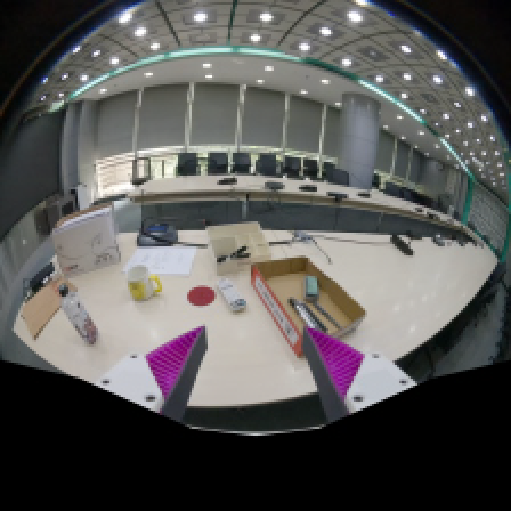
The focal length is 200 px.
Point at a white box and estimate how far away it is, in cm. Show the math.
Pixel: (224, 240)
Endpoints: (211, 252), (266, 238)
Size in pixels = sqrt((266 - 211)**2 + (252 - 238)**2) = 57 px
Real size ~ 22.7 cm
Depth = focal length * real size / size in pixels = 200 * 22.7 / 57 = 79.6 cm
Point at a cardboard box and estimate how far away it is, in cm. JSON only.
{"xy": [290, 284], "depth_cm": 70.1}
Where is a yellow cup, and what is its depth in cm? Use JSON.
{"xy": [142, 286], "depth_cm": 52.6}
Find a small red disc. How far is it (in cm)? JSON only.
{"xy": [199, 297], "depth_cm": 59.9}
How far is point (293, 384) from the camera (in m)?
0.378
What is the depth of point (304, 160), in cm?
537.0
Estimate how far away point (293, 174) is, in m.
5.209
